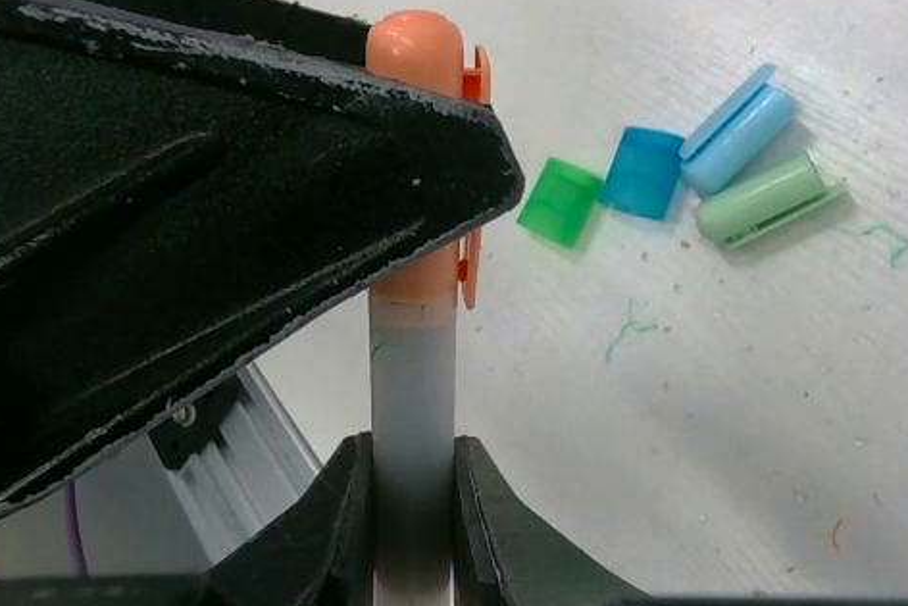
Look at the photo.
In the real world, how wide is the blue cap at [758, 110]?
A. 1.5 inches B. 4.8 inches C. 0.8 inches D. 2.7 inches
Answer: C
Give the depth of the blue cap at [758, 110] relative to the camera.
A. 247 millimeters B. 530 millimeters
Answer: A
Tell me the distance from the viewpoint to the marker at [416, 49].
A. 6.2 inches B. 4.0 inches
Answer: B
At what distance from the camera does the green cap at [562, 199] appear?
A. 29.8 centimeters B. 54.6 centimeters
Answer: A
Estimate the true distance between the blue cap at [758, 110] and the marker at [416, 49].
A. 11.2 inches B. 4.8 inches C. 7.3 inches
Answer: C
